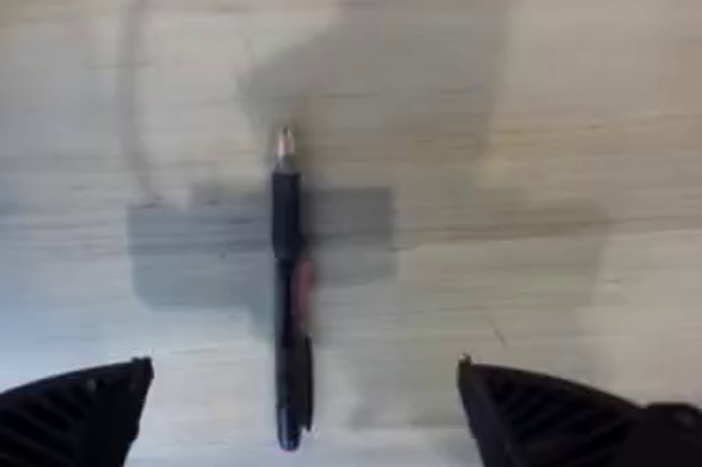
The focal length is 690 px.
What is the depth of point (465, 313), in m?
0.30
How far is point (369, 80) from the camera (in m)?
0.26
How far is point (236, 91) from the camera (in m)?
0.26
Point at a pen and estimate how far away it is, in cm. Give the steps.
Pixel: (292, 290)
Edges: (287, 128), (295, 448)
Apparent size = √((295 − 287)² + (448 − 128)²) = 320 px
Real size ≈ 14.2 cm
Depth = focal length × real size ÷ apparent size = 690 × 14.2 ÷ 320 = 30.6 cm
